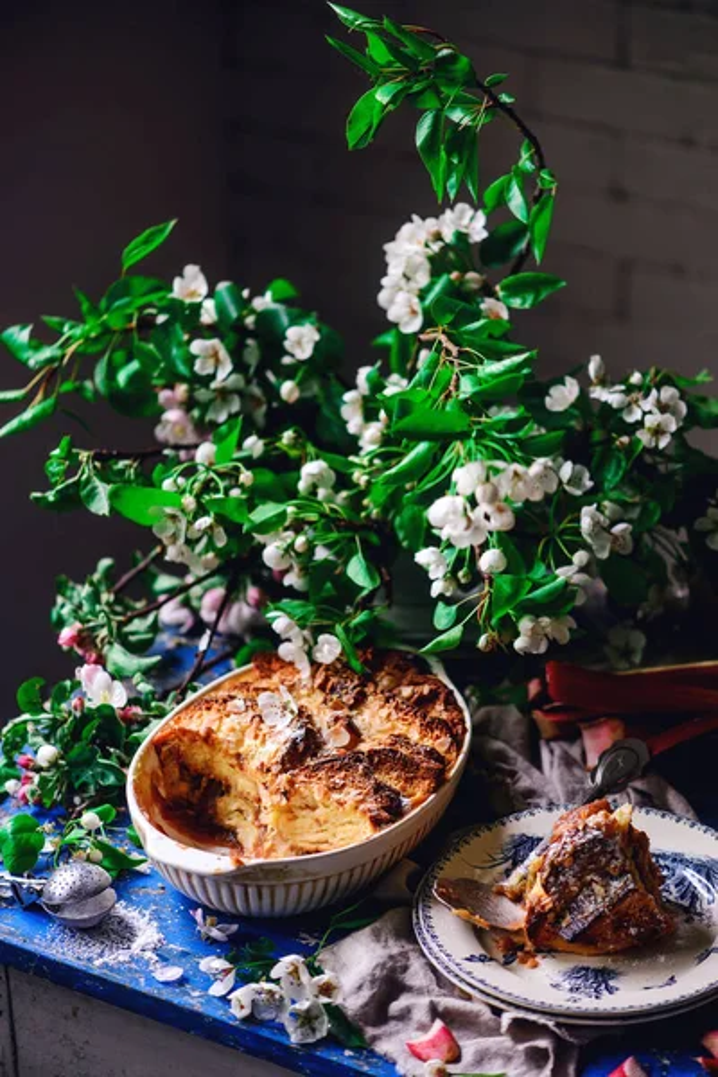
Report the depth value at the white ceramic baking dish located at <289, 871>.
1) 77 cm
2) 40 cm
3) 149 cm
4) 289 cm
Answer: 3
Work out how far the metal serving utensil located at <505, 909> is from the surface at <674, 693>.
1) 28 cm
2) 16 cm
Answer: 1
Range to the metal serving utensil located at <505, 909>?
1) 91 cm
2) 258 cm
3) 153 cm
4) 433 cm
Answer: 3
